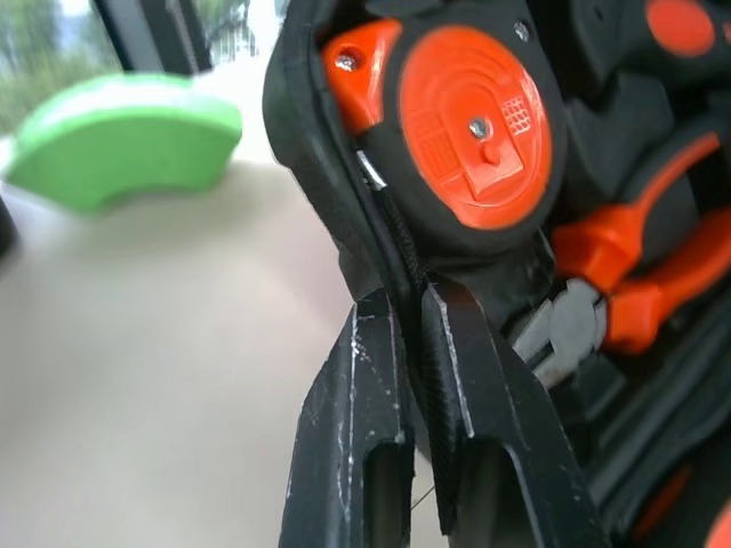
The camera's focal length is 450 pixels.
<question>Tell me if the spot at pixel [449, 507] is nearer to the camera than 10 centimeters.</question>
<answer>yes</answer>
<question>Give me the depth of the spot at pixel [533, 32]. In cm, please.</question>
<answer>It's about 11.9 centimeters away.</answer>
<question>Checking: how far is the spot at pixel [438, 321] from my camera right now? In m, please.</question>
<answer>Maybe 0.076 meters.</answer>
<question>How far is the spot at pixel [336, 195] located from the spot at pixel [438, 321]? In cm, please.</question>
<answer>Around 3.3 centimeters, point to point.</answer>
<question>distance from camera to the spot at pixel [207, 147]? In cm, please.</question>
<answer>The depth is 24.2 centimeters.</answer>
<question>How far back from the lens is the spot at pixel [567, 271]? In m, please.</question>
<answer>The spot at pixel [567, 271] sits about 0.140 meters away.</answer>
